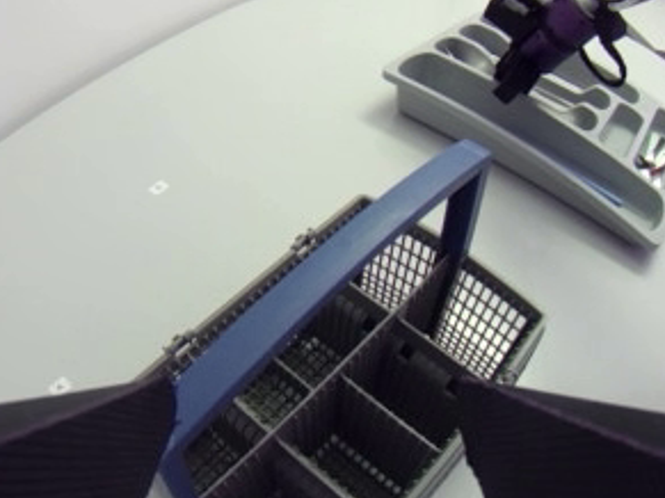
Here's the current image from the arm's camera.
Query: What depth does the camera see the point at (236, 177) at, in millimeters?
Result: 533 mm.
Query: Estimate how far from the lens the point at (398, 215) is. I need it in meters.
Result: That's 0.205 m.
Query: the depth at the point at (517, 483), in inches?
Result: About 3.2 in from the camera.
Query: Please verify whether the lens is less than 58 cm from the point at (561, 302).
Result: yep
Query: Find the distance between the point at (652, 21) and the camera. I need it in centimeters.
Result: The point at (652, 21) sits about 91.4 cm away.
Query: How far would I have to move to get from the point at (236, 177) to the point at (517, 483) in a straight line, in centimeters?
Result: 48.6 cm
